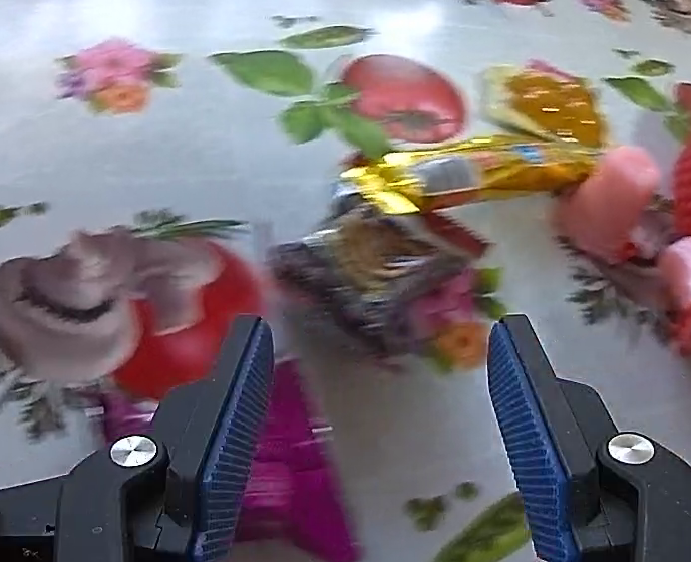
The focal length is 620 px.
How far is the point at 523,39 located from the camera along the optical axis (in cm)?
36.1

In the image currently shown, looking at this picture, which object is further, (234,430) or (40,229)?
(40,229)

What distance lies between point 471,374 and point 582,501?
14.4 cm

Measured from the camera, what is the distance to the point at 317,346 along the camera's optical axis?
21.1cm

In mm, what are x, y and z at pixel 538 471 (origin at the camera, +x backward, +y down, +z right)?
(-86, 29, 28)

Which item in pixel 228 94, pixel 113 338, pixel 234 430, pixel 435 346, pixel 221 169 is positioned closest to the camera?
pixel 234 430

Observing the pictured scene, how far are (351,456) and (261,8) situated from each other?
24.3 cm

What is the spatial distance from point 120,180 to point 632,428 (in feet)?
0.727

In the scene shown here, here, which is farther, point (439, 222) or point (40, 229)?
point (439, 222)

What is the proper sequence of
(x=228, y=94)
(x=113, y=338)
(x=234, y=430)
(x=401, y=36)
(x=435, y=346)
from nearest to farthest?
(x=234, y=430) < (x=113, y=338) < (x=435, y=346) < (x=228, y=94) < (x=401, y=36)

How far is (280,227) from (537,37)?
243 millimetres

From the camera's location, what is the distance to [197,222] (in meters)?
0.226

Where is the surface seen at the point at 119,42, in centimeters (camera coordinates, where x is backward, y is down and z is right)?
(-27.1, -11.2, -11.2)

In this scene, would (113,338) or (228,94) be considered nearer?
(113,338)

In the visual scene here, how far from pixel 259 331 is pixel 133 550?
0.054 meters

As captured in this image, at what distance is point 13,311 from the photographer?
0.615 feet

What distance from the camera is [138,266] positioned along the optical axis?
21.0 centimetres

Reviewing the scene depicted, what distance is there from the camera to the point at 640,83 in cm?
36.8

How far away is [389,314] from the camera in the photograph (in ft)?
0.616

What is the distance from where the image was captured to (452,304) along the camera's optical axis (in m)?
0.234

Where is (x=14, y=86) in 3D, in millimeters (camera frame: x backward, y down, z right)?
(-240, -81, -151)

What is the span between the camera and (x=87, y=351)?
188 millimetres

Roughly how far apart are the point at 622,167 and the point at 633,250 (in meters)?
0.046
